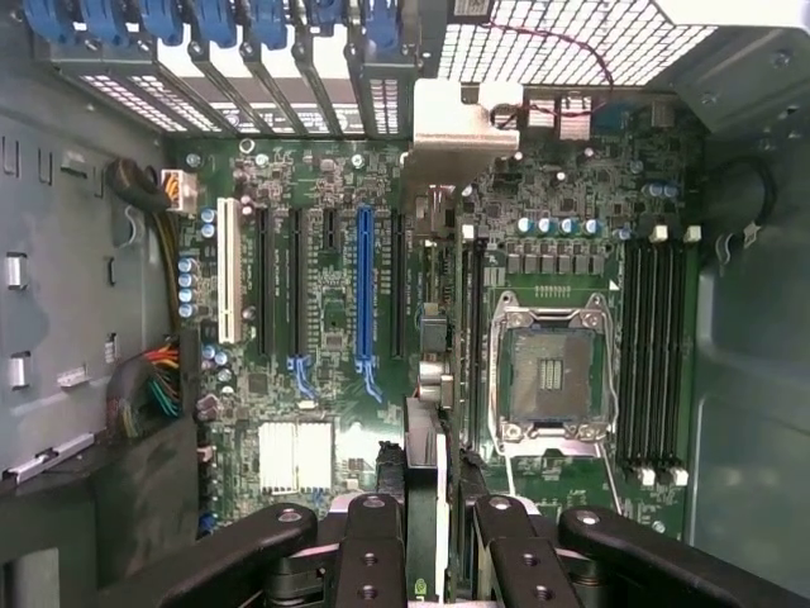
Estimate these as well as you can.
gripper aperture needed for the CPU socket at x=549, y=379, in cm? My estimate is 7.7 centimetres.
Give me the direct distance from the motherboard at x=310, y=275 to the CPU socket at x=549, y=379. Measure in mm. ~162 millimetres
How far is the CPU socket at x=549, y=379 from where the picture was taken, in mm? Roughly 310 millimetres from the viewpoint.
